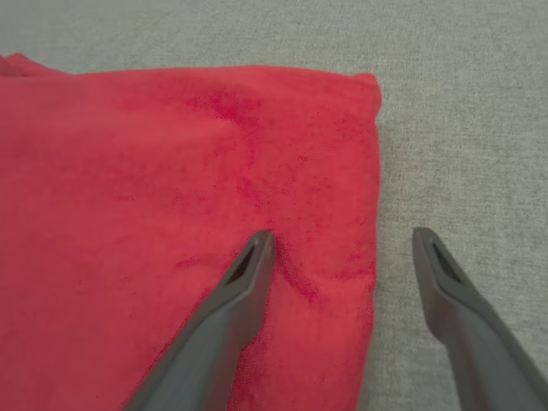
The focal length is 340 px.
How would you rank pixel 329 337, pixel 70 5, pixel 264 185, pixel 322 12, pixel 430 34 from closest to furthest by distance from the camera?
pixel 329 337 < pixel 264 185 < pixel 430 34 < pixel 322 12 < pixel 70 5

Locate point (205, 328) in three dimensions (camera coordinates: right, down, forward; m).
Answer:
(-0.014, 0.027, 0.077)

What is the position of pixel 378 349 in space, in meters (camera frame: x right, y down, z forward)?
(0.031, 0.043, 0.098)

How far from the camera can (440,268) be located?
0.085m

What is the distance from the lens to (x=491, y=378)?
0.185ft

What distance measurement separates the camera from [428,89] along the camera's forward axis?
15.3 cm

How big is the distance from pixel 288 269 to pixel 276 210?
1.9 cm

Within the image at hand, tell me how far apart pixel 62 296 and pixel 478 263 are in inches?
4.91

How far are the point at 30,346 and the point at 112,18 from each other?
0.243 meters

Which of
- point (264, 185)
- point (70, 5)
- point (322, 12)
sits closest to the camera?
point (264, 185)

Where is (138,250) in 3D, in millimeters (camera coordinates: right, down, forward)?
(-39, 13, 108)

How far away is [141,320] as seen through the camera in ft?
0.322

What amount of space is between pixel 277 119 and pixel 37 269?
8.5 centimetres

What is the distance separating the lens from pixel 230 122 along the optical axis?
4.94 inches

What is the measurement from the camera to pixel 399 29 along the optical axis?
18.7 cm

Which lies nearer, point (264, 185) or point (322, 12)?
point (264, 185)

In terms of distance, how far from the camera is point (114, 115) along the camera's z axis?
0.130m

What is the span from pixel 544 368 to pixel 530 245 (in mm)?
39

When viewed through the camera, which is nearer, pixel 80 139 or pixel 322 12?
pixel 80 139

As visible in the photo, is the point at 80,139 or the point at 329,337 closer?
the point at 329,337

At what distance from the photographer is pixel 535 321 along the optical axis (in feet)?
0.295

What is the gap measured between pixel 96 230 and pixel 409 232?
10.0cm

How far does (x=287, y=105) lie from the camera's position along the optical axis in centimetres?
11.9
